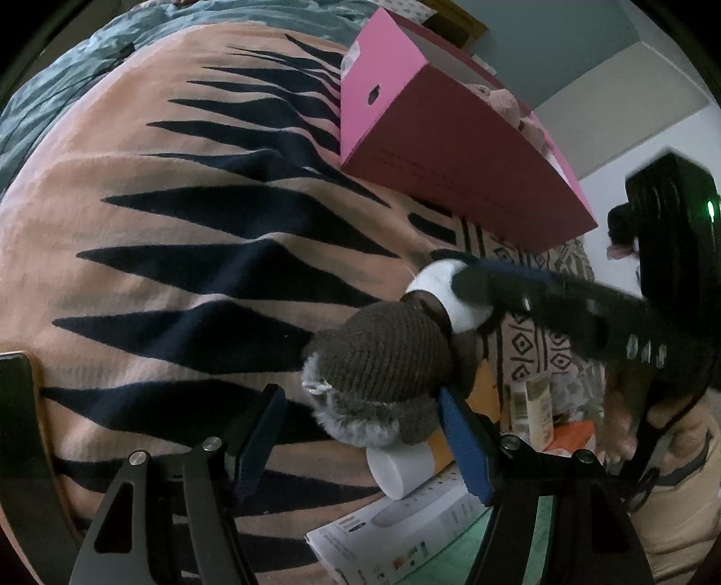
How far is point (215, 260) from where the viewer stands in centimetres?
12.6

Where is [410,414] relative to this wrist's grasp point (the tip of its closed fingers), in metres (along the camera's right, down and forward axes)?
(0.020, 0.005, -0.024)

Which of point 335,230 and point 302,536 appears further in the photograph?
point 335,230

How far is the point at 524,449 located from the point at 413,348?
2.26 inches

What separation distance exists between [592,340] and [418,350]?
6.7 centimetres

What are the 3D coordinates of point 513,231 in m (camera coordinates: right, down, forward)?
(0.167, -0.095, 0.264)

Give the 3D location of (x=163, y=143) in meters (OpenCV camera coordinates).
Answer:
(-0.131, -0.115, 0.120)

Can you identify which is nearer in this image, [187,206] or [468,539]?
[468,539]

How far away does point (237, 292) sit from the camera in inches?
4.93

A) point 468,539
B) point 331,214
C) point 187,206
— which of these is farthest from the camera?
point 331,214

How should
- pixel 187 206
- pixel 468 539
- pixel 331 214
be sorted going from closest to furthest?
1. pixel 468 539
2. pixel 187 206
3. pixel 331 214

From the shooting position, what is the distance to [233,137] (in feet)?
0.483

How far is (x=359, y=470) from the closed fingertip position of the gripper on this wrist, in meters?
0.049

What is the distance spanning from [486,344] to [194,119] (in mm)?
291

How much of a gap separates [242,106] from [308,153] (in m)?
0.080

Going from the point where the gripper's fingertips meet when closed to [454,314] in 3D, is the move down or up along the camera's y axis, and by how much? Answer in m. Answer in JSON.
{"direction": "up", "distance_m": 0.036}

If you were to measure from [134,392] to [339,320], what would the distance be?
0.372 ft

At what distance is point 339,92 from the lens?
224 millimetres

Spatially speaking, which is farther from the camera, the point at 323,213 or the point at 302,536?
the point at 323,213

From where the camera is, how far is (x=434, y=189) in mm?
207

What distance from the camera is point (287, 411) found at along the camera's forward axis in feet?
0.415

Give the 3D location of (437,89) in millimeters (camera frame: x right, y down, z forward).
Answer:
(44, -132, 116)

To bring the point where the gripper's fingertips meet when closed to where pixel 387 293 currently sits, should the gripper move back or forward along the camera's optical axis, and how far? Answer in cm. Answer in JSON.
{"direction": "forward", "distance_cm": 4.6}

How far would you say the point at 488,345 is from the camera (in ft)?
0.706

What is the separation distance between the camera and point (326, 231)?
0.519 feet

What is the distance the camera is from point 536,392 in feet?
0.661
